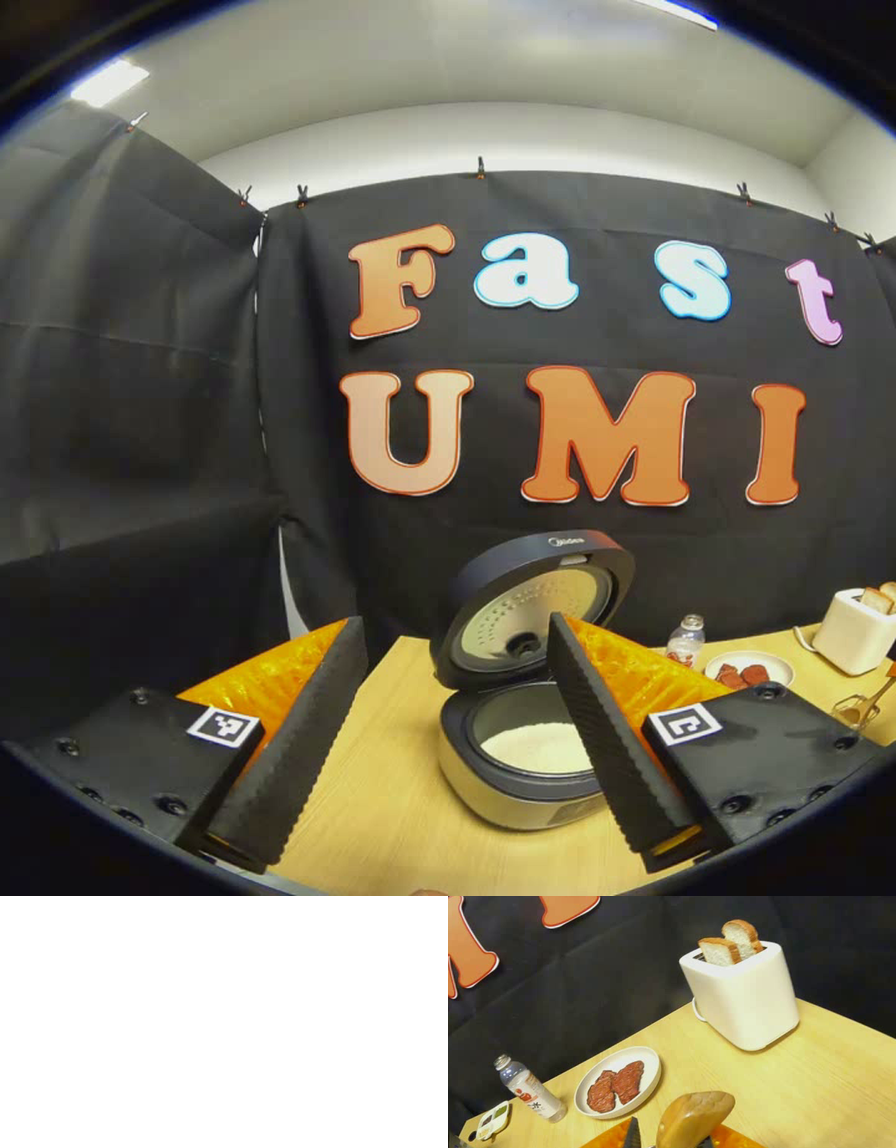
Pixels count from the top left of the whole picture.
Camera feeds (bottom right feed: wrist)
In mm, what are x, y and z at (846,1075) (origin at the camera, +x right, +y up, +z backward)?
(218, -78, -241)

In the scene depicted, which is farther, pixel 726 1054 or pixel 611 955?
pixel 611 955

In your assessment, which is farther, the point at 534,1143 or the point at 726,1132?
the point at 534,1143

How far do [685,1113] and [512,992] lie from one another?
0.641 meters

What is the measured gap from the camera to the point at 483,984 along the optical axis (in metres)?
0.513

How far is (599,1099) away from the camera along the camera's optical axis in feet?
1.411

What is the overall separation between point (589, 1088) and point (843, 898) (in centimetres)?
77.8

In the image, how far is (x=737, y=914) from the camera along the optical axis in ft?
2.078

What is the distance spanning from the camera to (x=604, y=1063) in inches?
20.98

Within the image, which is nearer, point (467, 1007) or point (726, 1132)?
point (726, 1132)

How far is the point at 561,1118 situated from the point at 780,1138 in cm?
41.9

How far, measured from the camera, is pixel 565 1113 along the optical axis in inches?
17.67

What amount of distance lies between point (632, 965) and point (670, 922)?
0.170 metres

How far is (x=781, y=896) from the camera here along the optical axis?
0.568m

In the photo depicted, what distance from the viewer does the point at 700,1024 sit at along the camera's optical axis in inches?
21.06

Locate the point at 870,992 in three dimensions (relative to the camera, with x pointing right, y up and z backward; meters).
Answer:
(0.546, 0.083, -0.499)

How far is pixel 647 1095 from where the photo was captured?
1.286 ft
